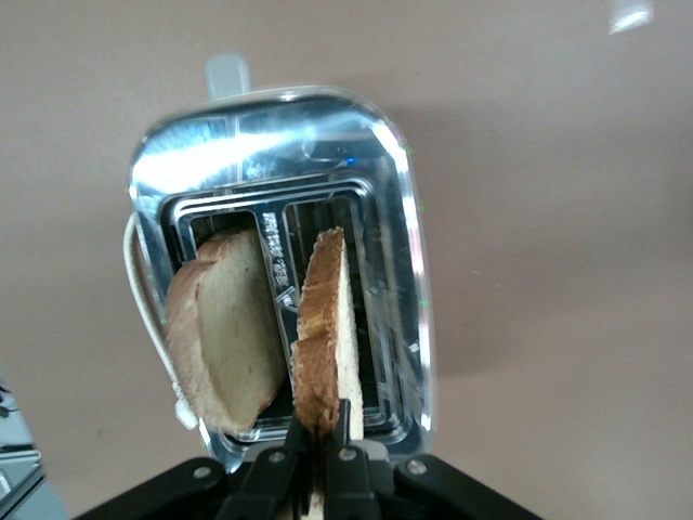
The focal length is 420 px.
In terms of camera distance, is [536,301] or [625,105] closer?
[625,105]

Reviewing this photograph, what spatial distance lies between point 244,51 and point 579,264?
0.369m

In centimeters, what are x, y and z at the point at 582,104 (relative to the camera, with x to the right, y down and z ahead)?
(20.2, -14.0, 36.3)

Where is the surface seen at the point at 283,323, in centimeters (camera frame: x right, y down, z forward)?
(-3.8, 3.3, 23.7)

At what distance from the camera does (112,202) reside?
40.5 centimetres

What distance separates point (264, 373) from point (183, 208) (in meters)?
0.106

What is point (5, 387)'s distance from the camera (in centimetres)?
47.9

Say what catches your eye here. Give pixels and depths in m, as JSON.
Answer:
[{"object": "held slice", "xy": [325, 337], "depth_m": 0.134}]

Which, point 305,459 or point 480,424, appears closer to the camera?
point 305,459

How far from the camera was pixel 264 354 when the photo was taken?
25.3 cm

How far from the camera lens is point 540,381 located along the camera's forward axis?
0.449m

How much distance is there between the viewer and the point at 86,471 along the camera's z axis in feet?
1.687

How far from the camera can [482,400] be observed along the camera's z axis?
45.9 cm

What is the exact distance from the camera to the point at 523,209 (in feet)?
1.289

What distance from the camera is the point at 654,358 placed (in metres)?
0.434

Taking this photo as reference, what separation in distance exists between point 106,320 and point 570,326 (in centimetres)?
48.6

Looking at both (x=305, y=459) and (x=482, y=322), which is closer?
(x=305, y=459)

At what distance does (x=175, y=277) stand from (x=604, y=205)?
376mm
